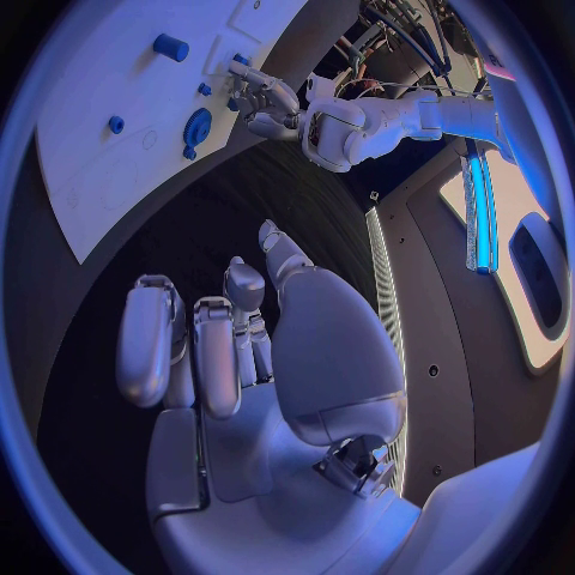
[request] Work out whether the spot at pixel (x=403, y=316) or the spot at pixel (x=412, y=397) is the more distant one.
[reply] The spot at pixel (x=403, y=316).
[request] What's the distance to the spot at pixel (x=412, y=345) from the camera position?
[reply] Roughly 3.7 feet.
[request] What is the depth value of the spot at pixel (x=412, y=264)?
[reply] Roughly 4.9 feet.
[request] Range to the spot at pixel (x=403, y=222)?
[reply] Roughly 6.3 feet.
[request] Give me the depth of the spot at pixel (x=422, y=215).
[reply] Roughly 5.3 feet.
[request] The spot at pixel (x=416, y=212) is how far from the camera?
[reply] Roughly 5.7 feet.
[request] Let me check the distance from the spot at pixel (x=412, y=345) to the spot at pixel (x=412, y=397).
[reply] Roughly 1.2 feet.
